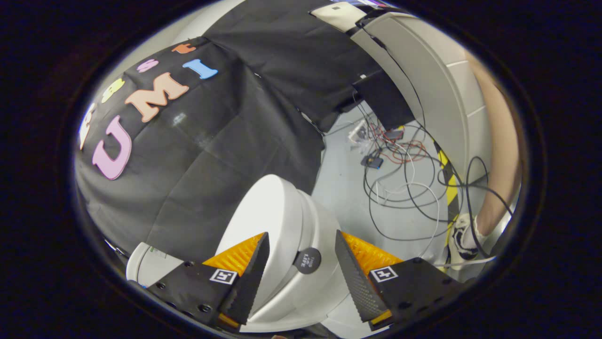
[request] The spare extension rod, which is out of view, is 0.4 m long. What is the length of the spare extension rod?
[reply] 0.4 m
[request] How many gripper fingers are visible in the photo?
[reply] Two
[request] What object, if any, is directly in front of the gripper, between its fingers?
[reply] A smooth white rounded object
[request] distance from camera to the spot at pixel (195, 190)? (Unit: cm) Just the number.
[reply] 54.9
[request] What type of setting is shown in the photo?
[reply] An indoor workspace or laboratory
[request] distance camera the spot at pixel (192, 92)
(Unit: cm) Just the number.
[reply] 54.4
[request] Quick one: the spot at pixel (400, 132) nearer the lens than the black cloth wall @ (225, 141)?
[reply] yes
